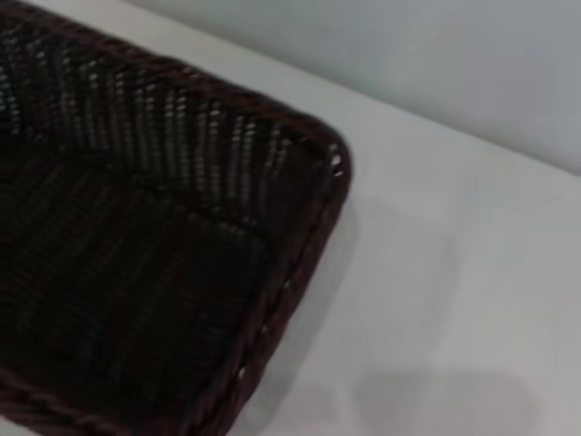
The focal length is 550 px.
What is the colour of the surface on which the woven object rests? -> White or light grey
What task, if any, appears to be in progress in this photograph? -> No clear task is visible
I'd like to know which is nearer the camera: the spot at pixel (316, 84) or the spot at pixel (156, 311). -> The spot at pixel (156, 311)
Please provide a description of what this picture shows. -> The picture shows part of an apparently empty, dark brown woven basket resting on a pale surface, with faint shadows beside it and a light wall-like area behind.
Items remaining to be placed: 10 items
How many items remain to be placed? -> 10 items
